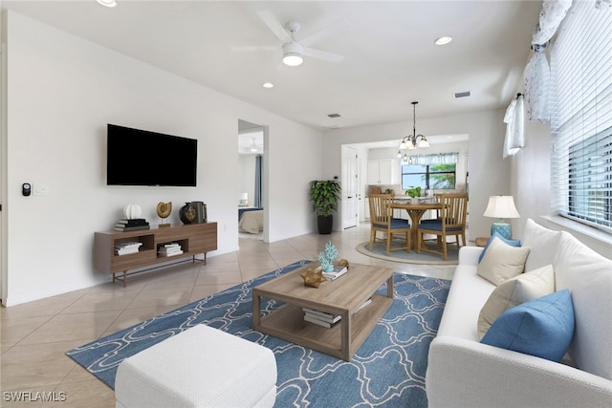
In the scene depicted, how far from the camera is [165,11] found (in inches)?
102

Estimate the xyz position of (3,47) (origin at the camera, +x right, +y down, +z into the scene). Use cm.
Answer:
(-281, -146, 271)

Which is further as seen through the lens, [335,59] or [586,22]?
[335,59]

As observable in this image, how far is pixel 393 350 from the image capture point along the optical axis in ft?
6.26

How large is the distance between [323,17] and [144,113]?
2.50 m

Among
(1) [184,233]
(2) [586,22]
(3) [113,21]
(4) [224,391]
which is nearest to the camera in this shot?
(4) [224,391]

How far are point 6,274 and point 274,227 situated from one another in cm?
401

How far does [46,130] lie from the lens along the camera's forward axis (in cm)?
285

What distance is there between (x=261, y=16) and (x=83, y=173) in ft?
8.17

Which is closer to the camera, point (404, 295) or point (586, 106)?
point (586, 106)

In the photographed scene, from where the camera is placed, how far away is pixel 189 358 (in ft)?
3.82

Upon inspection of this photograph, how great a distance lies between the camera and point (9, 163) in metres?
2.65

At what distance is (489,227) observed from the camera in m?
5.88

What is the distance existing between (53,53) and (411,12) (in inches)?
137

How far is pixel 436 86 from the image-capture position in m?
4.39

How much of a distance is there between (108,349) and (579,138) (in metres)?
3.56

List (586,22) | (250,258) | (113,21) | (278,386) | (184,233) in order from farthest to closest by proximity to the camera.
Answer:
(250,258) → (184,233) → (113,21) → (586,22) → (278,386)

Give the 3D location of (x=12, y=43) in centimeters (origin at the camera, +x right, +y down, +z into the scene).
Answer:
(-266, -146, 265)

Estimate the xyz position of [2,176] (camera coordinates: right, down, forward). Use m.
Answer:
(-2.80, -0.26, 2.69)

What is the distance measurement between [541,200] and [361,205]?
6.71 meters

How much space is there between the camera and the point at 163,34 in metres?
2.98

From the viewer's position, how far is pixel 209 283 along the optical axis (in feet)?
10.9

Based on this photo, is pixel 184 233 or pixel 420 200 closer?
pixel 184 233
